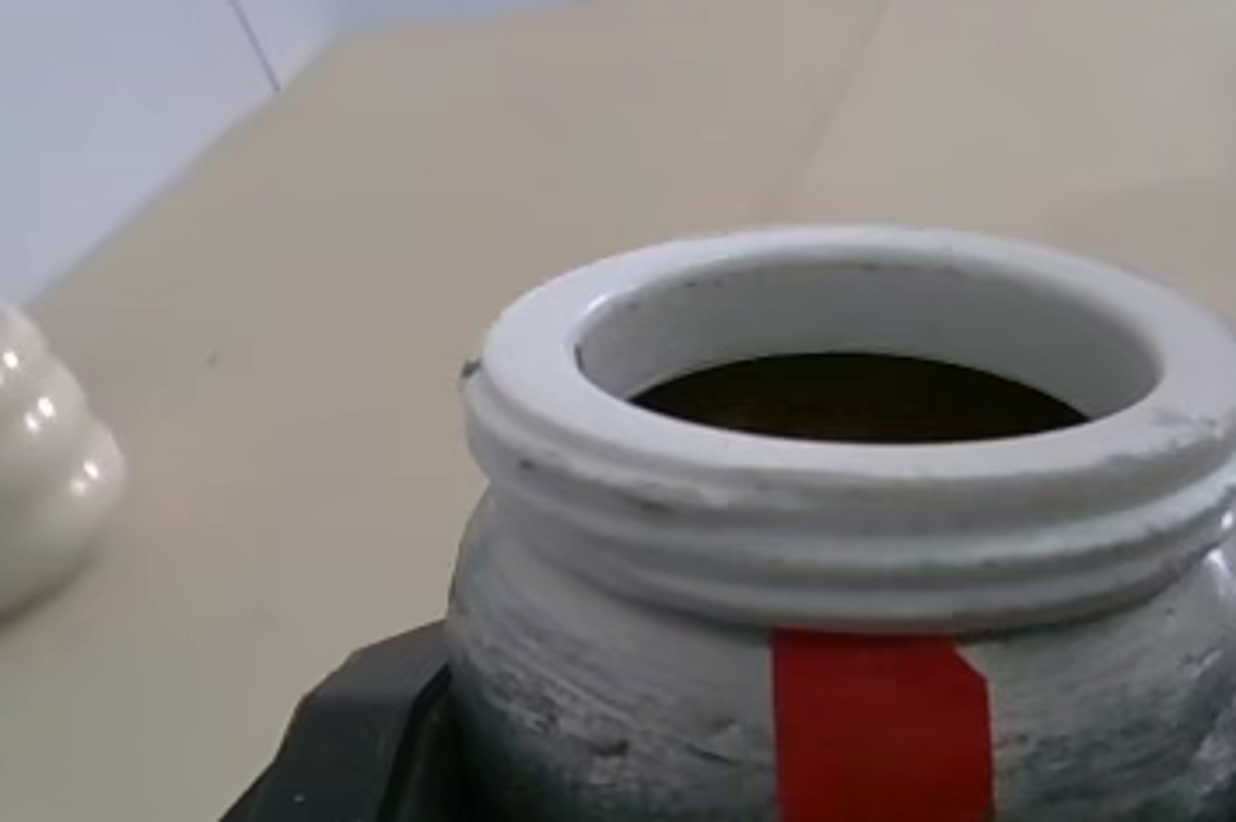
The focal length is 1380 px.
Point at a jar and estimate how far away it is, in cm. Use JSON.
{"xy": [856, 617], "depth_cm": 6.3}
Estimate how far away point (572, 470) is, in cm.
6.4
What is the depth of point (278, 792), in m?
0.071
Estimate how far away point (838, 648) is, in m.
0.064
